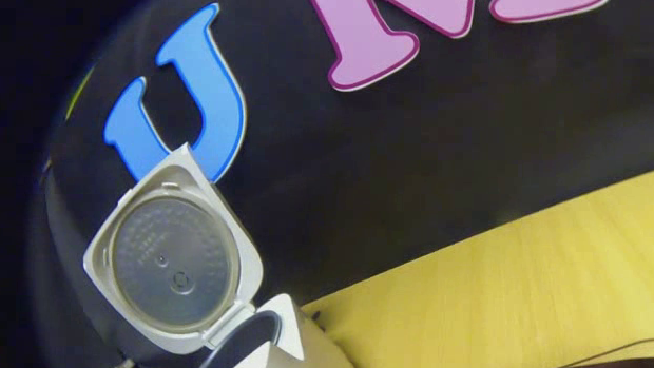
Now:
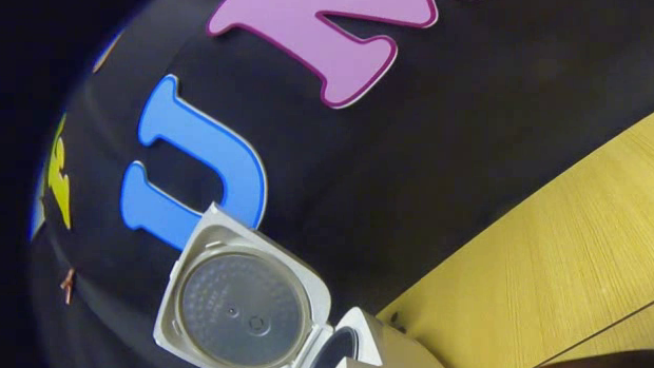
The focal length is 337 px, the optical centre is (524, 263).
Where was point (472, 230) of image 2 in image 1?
[416, 249]
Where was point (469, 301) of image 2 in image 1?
[393, 318]
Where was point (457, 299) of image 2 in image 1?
[380, 314]
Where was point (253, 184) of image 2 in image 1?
[229, 137]
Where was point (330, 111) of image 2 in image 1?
[330, 90]
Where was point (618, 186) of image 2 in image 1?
[572, 241]
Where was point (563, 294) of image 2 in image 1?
[490, 333]
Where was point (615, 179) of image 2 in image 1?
[570, 234]
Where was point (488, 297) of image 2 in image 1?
[413, 320]
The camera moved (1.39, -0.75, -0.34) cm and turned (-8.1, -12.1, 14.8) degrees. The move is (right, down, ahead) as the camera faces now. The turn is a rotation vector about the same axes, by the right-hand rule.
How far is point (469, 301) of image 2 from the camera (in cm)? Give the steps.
Match in image 1: (393, 318)
Lens distortion: too large to triangulate
Depth by eye ≈ 53.6 cm
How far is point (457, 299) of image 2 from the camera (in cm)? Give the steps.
Match in image 1: (380, 314)
Lens distortion: too large to triangulate
Depth by eye ≈ 56.0 cm
